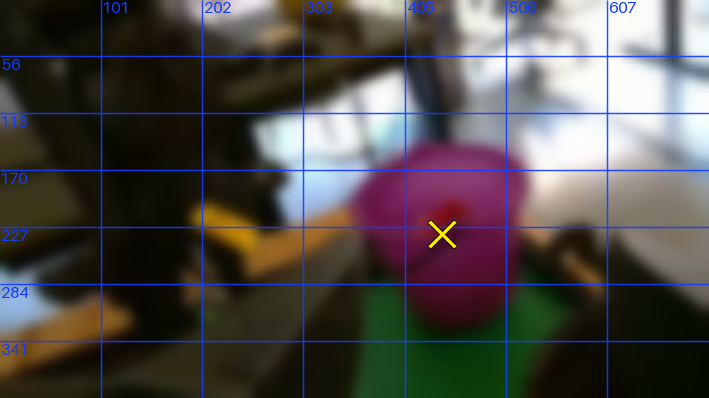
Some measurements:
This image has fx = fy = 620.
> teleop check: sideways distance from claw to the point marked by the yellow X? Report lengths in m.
left 0.005 meters
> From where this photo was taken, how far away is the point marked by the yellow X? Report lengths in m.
approx. 0.496 meters
